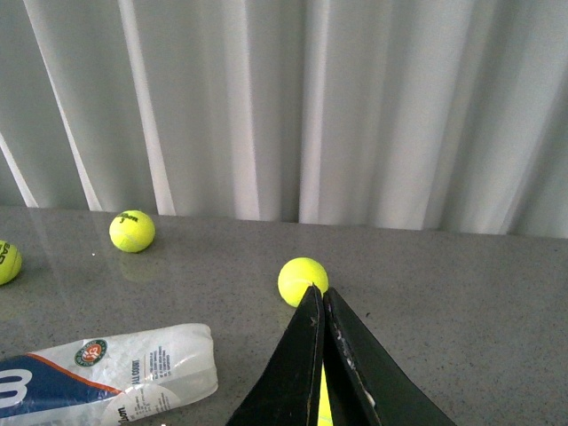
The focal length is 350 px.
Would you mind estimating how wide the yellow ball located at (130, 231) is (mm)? 68 millimeters
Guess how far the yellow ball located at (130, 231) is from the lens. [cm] 55 centimeters
